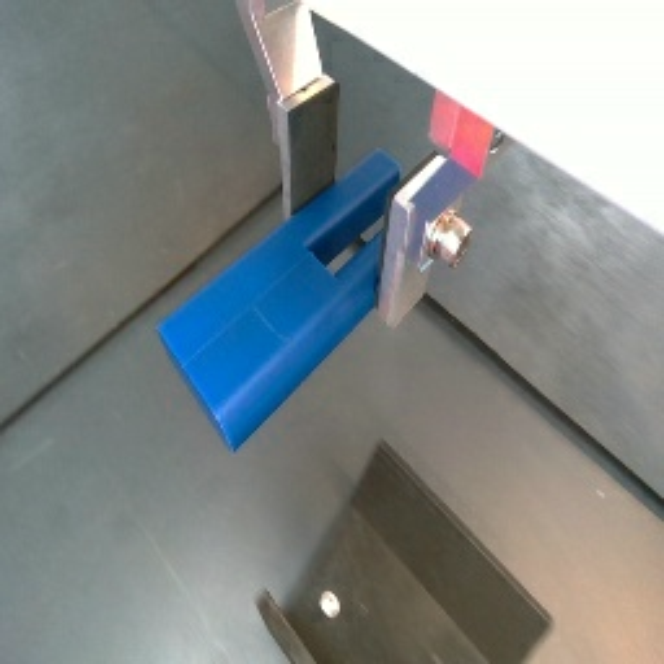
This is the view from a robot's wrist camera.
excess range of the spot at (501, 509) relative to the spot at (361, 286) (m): 0.15
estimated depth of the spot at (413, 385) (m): 0.32
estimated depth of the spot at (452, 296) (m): 0.34
